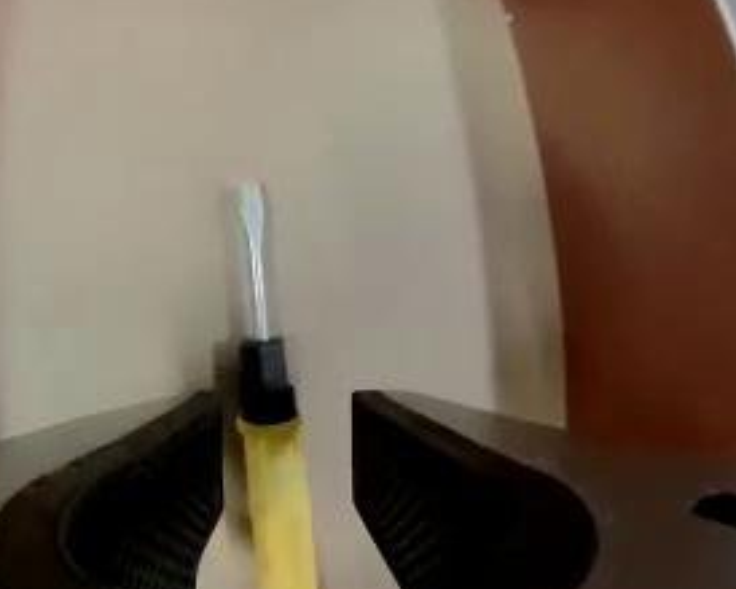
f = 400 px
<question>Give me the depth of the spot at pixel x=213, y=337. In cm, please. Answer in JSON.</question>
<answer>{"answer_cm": 12.4}</answer>
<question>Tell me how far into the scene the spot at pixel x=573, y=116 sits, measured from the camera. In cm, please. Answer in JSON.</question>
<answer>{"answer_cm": 16.4}</answer>
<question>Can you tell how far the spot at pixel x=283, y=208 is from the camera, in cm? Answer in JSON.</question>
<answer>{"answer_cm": 13.2}</answer>
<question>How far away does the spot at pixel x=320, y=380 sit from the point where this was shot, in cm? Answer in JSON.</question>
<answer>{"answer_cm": 14.2}</answer>
